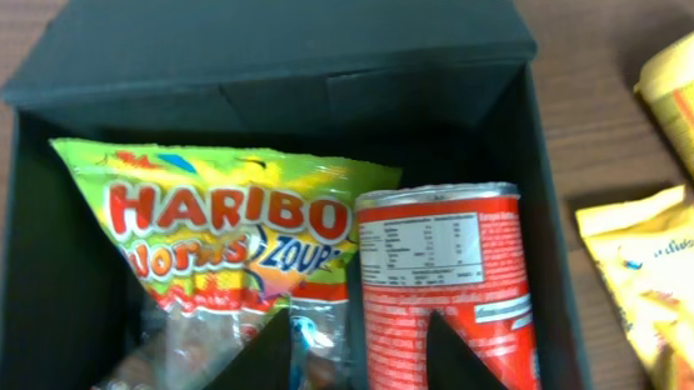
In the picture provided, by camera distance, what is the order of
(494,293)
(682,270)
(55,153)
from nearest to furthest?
1. (494,293)
2. (55,153)
3. (682,270)

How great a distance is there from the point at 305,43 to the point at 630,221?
177mm

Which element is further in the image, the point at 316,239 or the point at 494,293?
the point at 316,239

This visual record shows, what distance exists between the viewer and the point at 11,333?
140 mm

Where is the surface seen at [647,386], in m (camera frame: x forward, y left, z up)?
(0.198, -0.149, -0.095)

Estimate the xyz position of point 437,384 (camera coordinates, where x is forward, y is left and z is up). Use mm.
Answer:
(70, -16, -33)

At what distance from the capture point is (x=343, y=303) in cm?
19.1

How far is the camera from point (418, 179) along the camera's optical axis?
217 mm

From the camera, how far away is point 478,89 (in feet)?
0.54

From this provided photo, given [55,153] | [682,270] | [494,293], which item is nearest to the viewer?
[494,293]

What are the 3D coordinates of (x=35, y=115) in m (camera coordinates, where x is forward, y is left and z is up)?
(0.153, 0.117, 0.030)

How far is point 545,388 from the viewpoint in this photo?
0.15 metres

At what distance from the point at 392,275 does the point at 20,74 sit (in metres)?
0.16

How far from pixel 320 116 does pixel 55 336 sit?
135mm

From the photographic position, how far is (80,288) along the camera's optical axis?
173 mm

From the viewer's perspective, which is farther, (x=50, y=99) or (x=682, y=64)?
(x=682, y=64)

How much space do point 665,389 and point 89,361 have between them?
254 millimetres

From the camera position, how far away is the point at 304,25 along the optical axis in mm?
161

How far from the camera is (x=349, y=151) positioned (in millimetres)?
219

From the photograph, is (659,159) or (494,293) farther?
(659,159)

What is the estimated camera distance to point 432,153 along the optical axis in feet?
0.72

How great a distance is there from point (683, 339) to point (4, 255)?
0.890 feet

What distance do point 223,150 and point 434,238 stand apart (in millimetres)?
93
